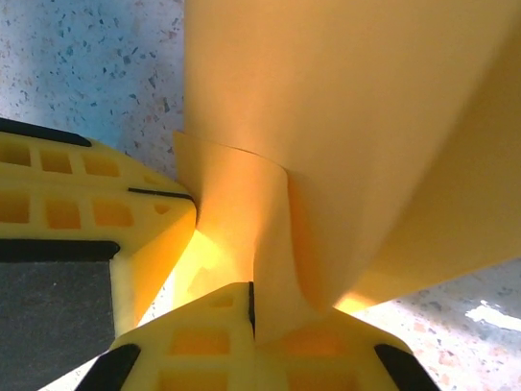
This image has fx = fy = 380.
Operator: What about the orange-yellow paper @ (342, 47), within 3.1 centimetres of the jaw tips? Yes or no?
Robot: No.
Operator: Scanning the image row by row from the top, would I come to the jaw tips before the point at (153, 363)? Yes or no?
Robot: Yes.
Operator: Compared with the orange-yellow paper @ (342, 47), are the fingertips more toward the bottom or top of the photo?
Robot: Bottom.
